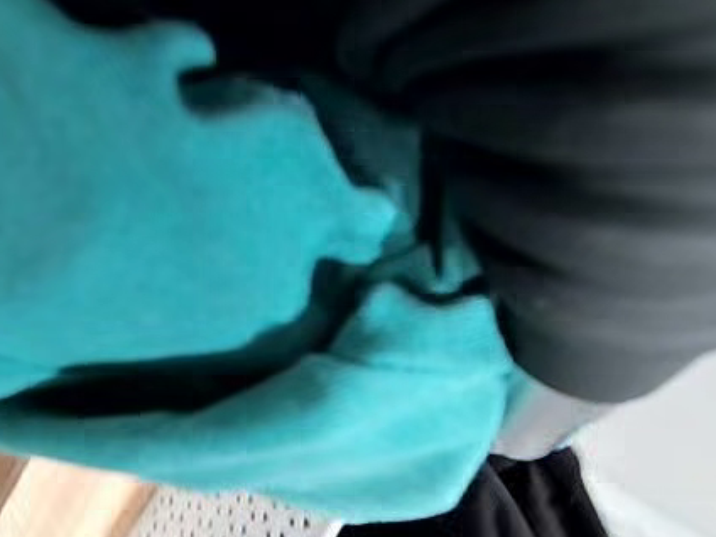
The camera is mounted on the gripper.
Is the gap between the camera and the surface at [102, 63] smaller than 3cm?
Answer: no
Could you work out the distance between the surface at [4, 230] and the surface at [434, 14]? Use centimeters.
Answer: A straight line from the surface at [4, 230] to the surface at [434, 14] would be 6.6cm long.
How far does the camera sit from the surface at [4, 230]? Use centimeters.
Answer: Looking through the camera, the surface at [4, 230] is about 7.0cm away.
